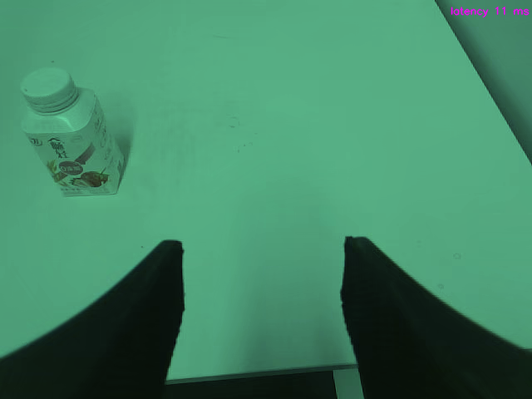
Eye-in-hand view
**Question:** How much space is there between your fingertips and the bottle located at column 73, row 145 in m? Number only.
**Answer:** 0.300

